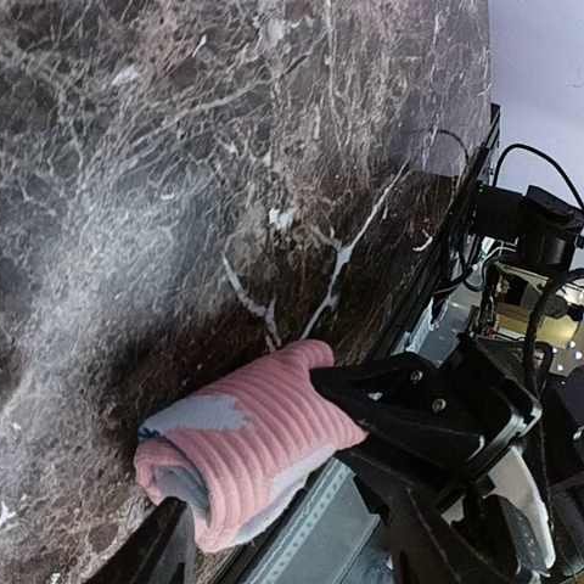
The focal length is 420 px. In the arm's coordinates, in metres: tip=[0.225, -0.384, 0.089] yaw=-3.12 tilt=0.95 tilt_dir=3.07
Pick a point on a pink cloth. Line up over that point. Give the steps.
Pink cloth: at (235, 449)
Where the gripper would land: (169, 437)
Error right in the image ≈ 0.011 m
Error up in the image ≈ -0.006 m
Image right, in the arm's axes = (cos(yaw), sin(yaw)) = (cos(-3.12), sin(-3.12)) = (-1.000, -0.022)
Image up, in the arm's axes = (-sin(yaw), cos(yaw)) = (0.022, -1.000)
Move = error right * image right + error up * image up = 0.011 * (-1.000, -0.022) + (-0.006) * (0.022, -1.000) = (-0.011, 0.006) m
Target = tip + move = (0.225, -0.384) + (-0.011, 0.006) = (0.214, -0.378) m
Distance to move = sqrt((-0.011)^2 + 0.006^2) = 0.013 m
Lined up to begin with (within 0.02 m)? 0.013 < 0.02, so yes
